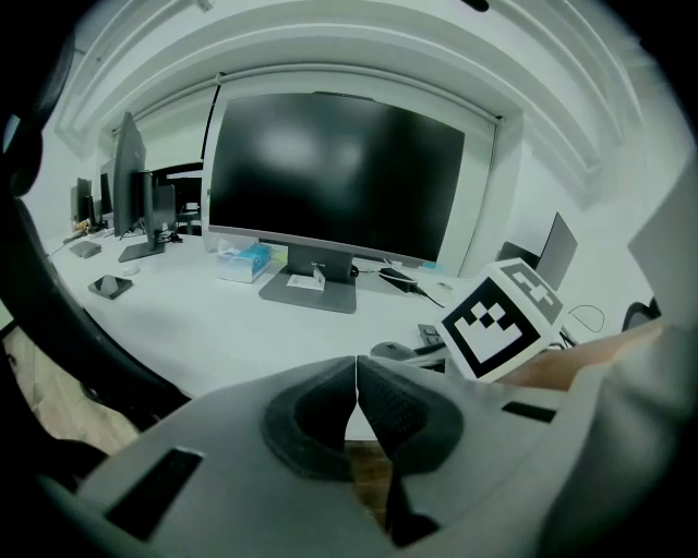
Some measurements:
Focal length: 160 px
- the tissue box at (242,262) depth from viewpoint: 34.3 centimeters.
- pixel (389,323) depth (from camera): 33.3 centimeters.
- depth of pixel (241,324): 24.2 centimeters.
- nearer of pixel (476,242) and pixel (434,263): Pixel (434,263).
